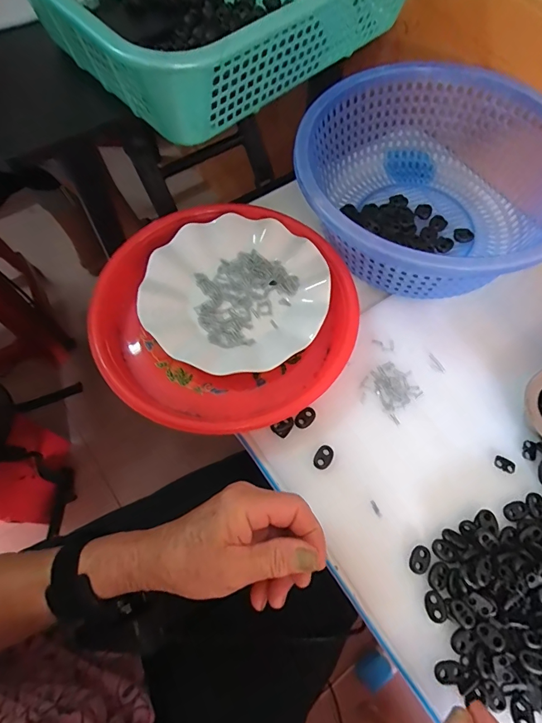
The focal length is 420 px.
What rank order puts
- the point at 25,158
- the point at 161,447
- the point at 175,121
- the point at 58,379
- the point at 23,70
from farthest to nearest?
the point at 58,379, the point at 161,447, the point at 25,158, the point at 23,70, the point at 175,121

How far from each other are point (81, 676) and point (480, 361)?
0.474 m

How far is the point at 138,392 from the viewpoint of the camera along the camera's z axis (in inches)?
15.16

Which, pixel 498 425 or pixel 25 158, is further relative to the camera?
pixel 25 158

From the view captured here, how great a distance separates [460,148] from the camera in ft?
1.665

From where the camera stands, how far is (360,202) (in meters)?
0.512

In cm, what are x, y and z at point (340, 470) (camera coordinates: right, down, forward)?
(6.2, 9.7, 37.1)

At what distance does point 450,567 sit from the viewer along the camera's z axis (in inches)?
13.42

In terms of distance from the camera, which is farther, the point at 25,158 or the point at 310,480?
the point at 25,158

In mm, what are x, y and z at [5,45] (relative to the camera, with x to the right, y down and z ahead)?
(-309, -367, 487)

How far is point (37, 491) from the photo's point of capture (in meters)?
0.888

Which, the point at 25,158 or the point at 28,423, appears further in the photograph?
the point at 28,423

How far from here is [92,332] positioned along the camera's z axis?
1.297 feet

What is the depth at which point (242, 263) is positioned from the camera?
45.4cm

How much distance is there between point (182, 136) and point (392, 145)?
27.9cm

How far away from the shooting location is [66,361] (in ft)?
3.688

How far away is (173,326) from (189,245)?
10.2 centimetres

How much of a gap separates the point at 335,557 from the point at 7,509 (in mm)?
710

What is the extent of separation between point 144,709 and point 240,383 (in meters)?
0.301

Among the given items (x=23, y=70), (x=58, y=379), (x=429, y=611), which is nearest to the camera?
(x=429, y=611)

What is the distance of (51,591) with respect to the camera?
30.0 cm

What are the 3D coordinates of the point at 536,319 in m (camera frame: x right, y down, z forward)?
(0.279, -0.044, 0.439)

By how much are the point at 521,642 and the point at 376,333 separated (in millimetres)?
278
